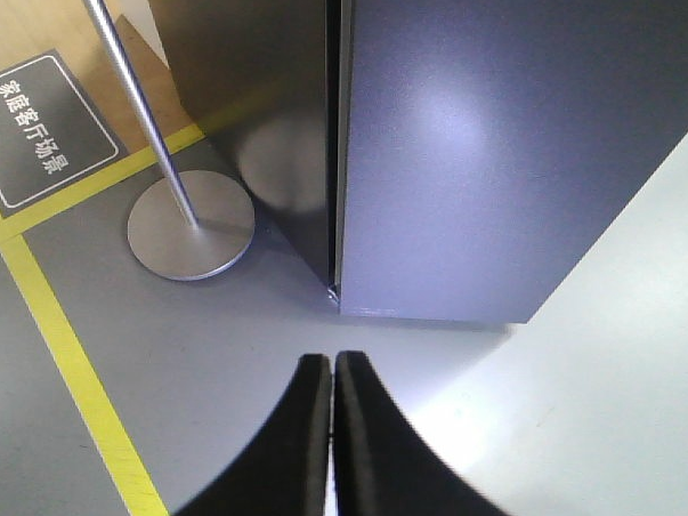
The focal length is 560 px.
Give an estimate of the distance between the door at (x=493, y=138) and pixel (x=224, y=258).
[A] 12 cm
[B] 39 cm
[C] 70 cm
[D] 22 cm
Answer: [C] 70 cm
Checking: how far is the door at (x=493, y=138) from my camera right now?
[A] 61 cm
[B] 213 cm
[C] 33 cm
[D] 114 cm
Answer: [A] 61 cm
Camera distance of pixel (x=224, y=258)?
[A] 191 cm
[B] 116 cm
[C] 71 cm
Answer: [B] 116 cm
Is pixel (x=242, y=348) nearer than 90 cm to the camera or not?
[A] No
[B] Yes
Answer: [A] No
